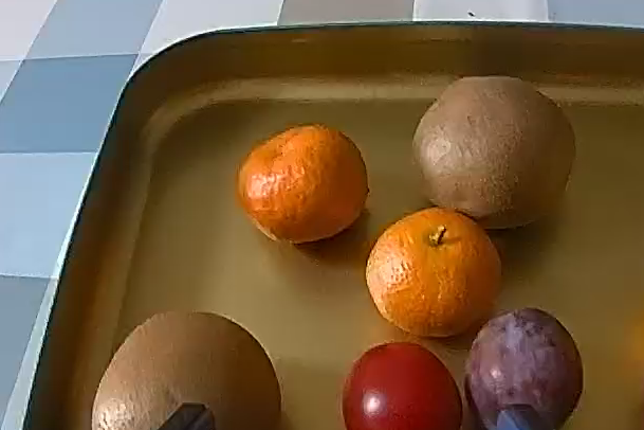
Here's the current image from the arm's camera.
The gripper's maximum opening is 2.8 cm. Is the tangerine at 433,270 narrow enough to go between the fingers? (Y/N)
N

Toward the tangerine: must the kiwi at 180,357 shift left or right in the frame?
right

Imagine someone sliding the tomato at 403,409 over to the kiwi. Right or left, in the image?
left

Against the kiwi, is the tangerine down or up in the picture?
up

Toward the tangerine, does the tomato at 403,409 need to move up or down in the image?
up

